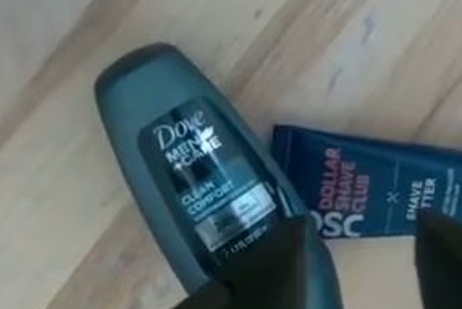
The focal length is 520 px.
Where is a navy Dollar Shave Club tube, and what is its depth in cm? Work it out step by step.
Pixel: (411, 194)
Opposite edges: (399, 235), (412, 144)
Size in pixels = √((412 - 399)² + (235 - 144)²) = 92 px
Physical size ≈ 3.4 cm
Depth = focal length × physical size / size in pixels = 520 × 3.4 / 92 = 19.2 cm
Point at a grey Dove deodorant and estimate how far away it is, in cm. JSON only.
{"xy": [193, 169], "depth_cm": 14.9}
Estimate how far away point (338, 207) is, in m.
0.188
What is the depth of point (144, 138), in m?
0.149
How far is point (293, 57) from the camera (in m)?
0.183
